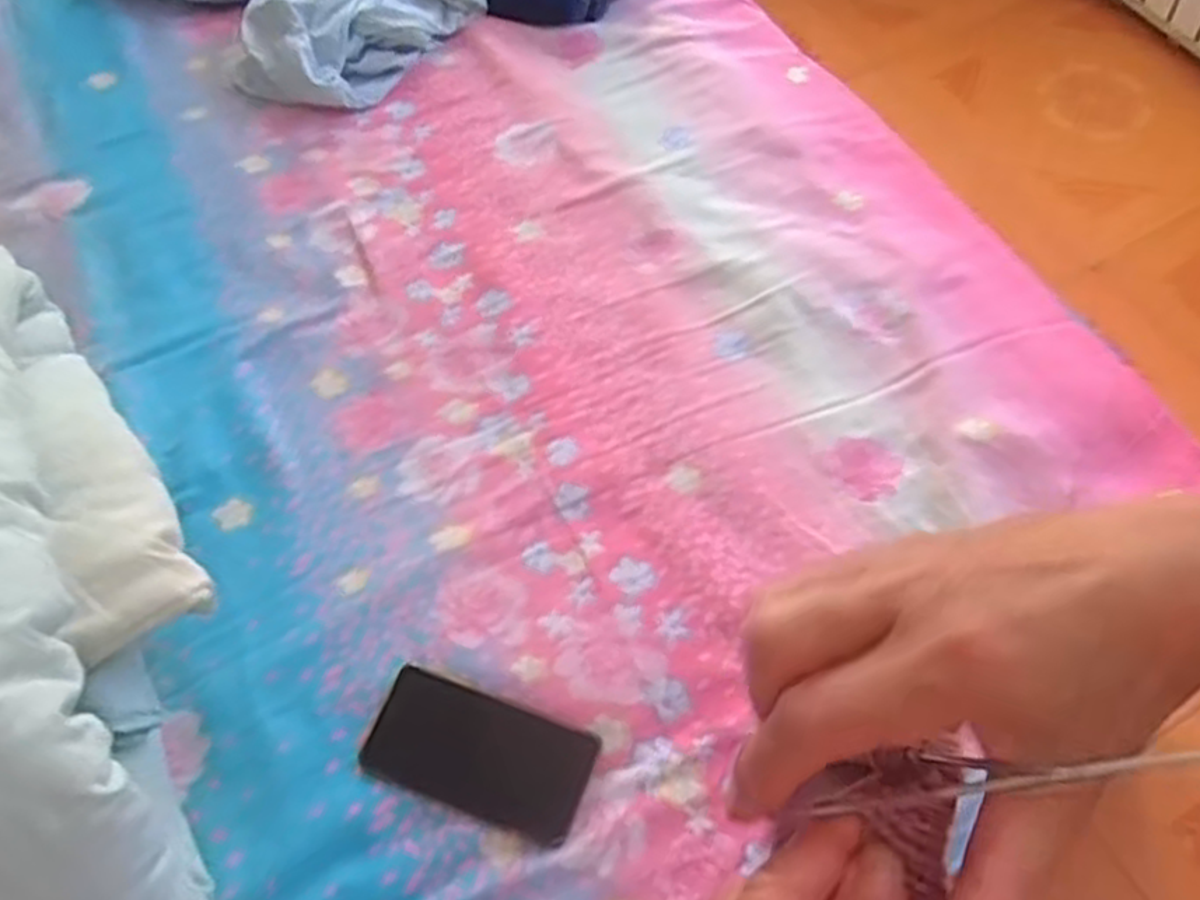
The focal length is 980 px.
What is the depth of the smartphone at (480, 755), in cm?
70.7
